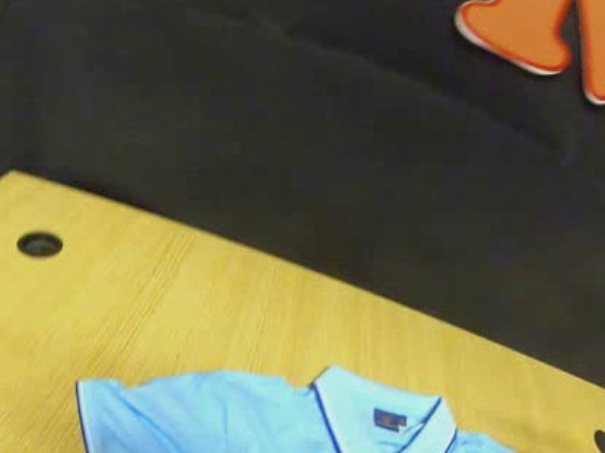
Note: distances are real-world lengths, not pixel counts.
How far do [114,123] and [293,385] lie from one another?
1.332 ft

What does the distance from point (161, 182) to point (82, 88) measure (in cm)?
17.2

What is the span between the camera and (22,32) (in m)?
0.458

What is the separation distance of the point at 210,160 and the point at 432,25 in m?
0.317

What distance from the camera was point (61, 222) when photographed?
0.540 meters

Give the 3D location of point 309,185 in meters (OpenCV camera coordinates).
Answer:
(0.010, -0.055, 0.552)

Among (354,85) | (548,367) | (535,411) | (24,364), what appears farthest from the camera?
(548,367)

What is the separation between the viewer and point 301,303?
22.37 inches

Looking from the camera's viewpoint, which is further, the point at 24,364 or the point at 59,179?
the point at 59,179

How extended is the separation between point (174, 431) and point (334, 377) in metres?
0.185

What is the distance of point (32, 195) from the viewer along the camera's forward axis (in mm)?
570

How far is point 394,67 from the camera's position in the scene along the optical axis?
46.3cm

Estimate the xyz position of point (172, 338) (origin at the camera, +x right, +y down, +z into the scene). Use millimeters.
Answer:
(-128, 127, 439)

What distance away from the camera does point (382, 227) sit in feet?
1.872

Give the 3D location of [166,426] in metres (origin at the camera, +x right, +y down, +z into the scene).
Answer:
(-0.106, 0.187, 0.340)

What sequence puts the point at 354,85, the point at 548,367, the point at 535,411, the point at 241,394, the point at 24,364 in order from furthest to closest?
the point at 548,367, the point at 535,411, the point at 354,85, the point at 241,394, the point at 24,364

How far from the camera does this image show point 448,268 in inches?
23.43

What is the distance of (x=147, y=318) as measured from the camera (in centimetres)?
45.2

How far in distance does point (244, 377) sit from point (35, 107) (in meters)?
0.456

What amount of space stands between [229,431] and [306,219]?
312 millimetres

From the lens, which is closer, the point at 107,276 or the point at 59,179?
the point at 107,276

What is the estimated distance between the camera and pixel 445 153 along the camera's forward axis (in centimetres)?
50.7

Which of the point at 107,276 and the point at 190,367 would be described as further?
the point at 107,276
